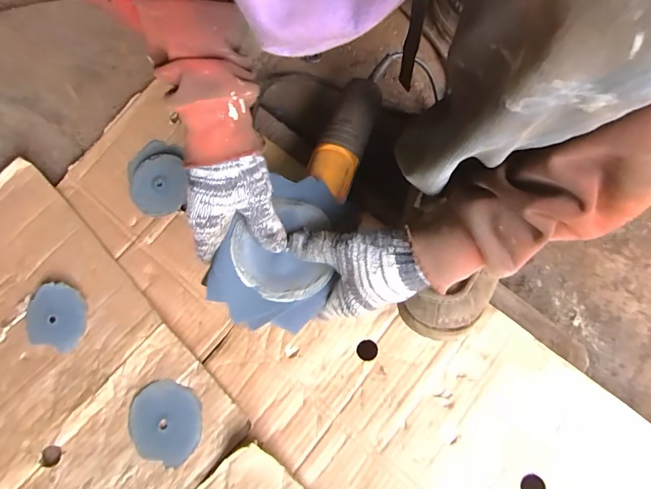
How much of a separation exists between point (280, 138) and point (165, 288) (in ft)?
0.823

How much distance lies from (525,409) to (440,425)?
0.312 ft

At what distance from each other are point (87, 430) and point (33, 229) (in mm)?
273

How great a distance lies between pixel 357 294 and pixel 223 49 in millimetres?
240

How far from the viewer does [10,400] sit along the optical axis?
452mm

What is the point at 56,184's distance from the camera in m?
0.527

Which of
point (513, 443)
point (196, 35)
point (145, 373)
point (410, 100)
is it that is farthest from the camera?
point (410, 100)

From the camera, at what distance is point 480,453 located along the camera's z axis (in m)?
0.409

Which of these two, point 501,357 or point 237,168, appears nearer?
point 237,168

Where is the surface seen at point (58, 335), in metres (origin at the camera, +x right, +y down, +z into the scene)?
(-0.332, 0.113, 0.467)

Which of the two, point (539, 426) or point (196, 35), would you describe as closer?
point (196, 35)

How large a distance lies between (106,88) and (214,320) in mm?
388

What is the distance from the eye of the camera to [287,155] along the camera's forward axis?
1.696 feet

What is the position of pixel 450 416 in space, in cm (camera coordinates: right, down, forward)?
(13.9, 19.1, 41.9)

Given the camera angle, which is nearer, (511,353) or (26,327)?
(511,353)

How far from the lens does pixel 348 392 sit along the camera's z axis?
43.7 centimetres

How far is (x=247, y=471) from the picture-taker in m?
0.413

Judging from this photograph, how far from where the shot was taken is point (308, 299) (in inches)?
14.55

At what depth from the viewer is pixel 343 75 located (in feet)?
1.855

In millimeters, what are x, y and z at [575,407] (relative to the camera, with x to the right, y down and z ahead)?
(273, 178, 412)

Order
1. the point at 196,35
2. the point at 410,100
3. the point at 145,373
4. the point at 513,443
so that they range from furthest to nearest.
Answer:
the point at 410,100, the point at 145,373, the point at 513,443, the point at 196,35

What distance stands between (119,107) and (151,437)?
44.8cm

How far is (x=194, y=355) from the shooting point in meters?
0.454
